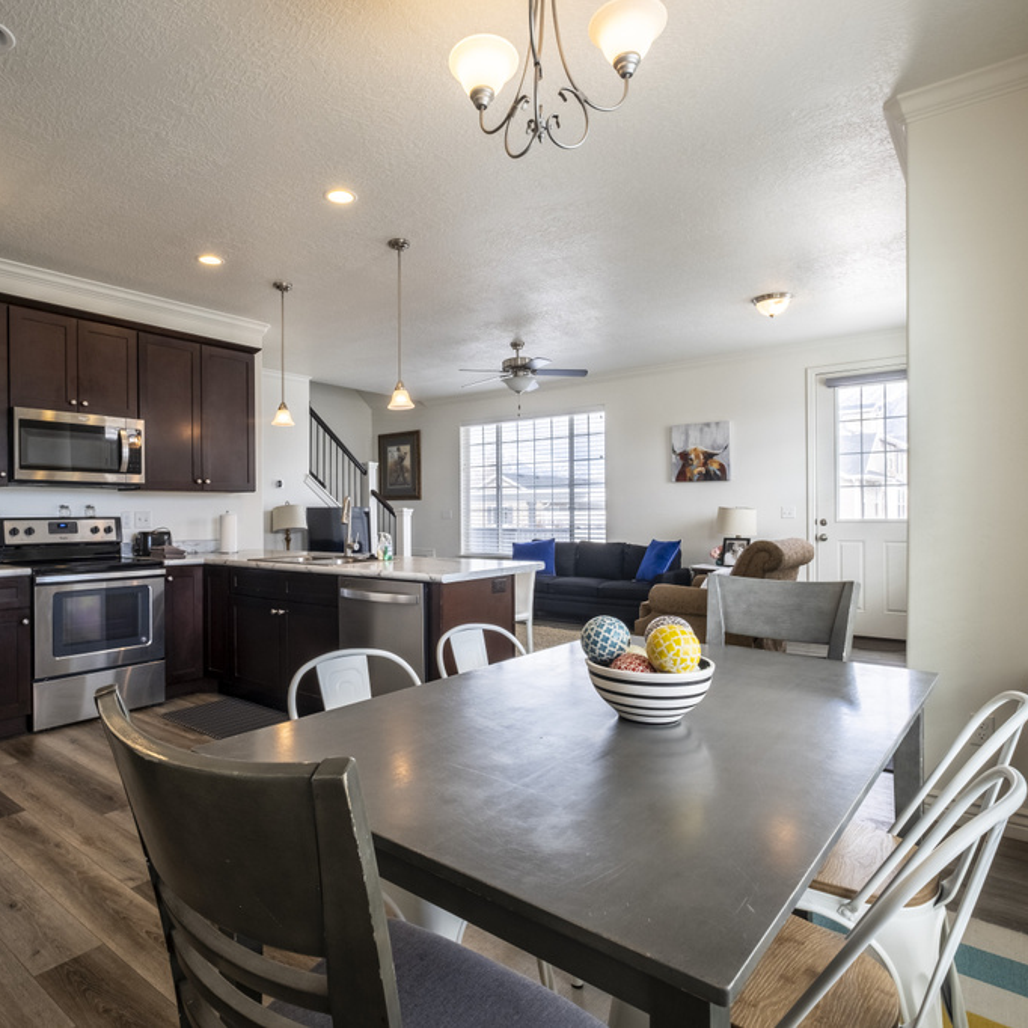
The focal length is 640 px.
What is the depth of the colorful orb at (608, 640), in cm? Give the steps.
Edge pixels: (605, 614), (605, 666)
Real size ≈ 10.9 cm
Size in the image = 666 - 614 = 52 px
Distance from the camera = focal length · real size / size in the image = 640 · 10.9 / 52 = 134.2 cm
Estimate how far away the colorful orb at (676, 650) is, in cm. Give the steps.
Edge pixels: (645, 648), (701, 648)
Real size ≈ 11.3 cm
Size in the image = 701 - 645 = 56 px
Distance from the camera = focal length · real size / size in the image = 640 · 11.3 / 56 = 129.1 cm
